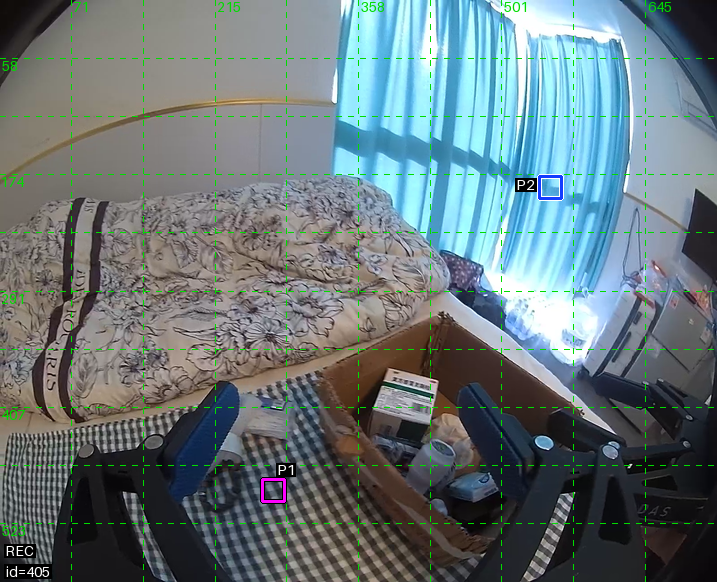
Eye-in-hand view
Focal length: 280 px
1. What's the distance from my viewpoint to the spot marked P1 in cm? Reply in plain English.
The spot marked P1 has a depth from the camera of 30.9 cm.
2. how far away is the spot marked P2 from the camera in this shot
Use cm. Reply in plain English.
The spot marked P2 is at a depth of 153.0 cm.
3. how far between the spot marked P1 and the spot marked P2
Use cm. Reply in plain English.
Straight-line distance, the spot marked P1 to the spot marked P2: 235.6 cm.
